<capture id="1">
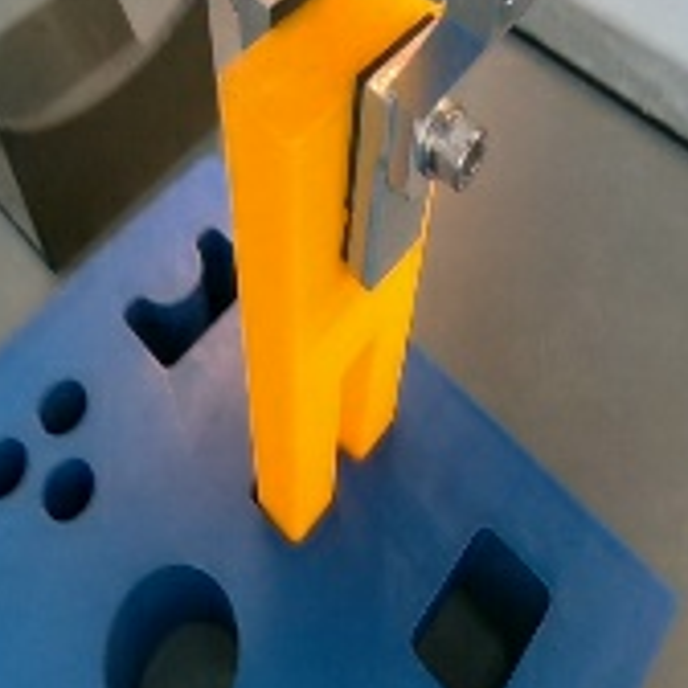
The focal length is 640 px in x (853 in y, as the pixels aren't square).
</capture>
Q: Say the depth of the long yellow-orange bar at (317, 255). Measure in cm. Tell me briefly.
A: That's 13.3 centimeters.
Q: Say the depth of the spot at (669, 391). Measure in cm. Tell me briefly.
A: It's 30.5 centimeters away.
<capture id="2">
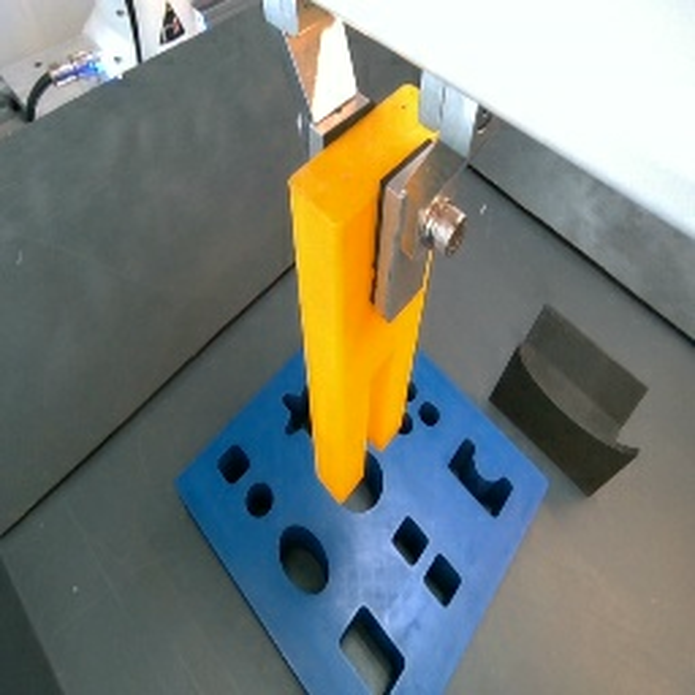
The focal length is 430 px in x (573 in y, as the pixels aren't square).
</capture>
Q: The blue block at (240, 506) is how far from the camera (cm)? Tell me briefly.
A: Looks like 34.2 centimeters.
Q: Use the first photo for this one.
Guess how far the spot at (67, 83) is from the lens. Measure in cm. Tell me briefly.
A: Its depth is about 36.4 centimeters.
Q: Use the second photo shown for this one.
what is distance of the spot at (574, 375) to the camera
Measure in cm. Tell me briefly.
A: Approximately 46.4 centimeters.
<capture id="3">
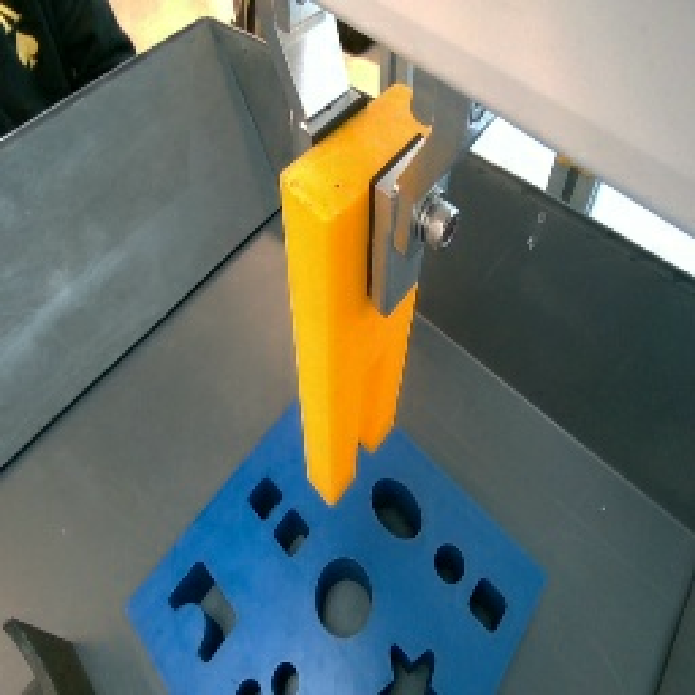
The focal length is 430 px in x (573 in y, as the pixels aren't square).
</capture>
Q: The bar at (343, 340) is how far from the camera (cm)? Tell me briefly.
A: The depth is 15.2 centimeters.
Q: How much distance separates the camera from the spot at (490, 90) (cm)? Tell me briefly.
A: The spot at (490, 90) sits about 7.1 centimeters away.
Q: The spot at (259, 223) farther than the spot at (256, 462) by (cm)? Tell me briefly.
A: 20.7 centimeters farther.
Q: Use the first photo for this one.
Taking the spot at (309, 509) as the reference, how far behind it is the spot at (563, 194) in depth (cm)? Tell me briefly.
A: 14.8 centimeters, approximately.
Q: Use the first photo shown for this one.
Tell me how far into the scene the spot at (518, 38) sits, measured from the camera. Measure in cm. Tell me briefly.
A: Maybe 40.9 centimeters.
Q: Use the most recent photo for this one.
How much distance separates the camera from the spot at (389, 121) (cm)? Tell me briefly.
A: It's roughly 12.8 centimeters from the lens.
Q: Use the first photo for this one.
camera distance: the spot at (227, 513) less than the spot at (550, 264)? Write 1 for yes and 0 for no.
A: 1
